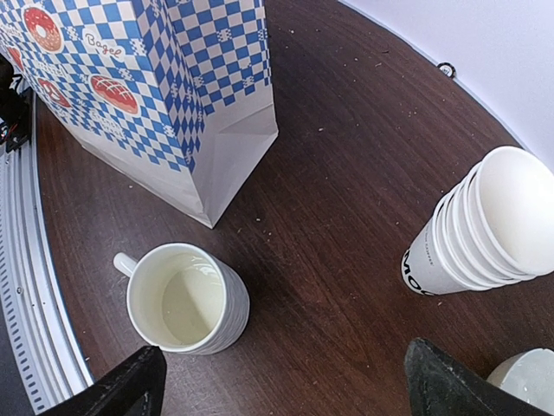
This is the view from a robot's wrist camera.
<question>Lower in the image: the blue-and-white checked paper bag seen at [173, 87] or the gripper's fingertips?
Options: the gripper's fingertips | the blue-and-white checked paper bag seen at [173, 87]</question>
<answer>the gripper's fingertips</answer>
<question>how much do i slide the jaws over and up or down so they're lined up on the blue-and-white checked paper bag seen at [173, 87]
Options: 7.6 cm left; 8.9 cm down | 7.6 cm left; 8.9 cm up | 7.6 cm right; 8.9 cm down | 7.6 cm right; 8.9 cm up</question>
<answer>7.6 cm left; 8.9 cm up</answer>
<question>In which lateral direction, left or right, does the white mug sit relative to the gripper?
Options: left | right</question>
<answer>left</answer>
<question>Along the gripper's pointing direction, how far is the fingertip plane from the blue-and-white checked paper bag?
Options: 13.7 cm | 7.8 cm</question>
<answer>13.7 cm</answer>
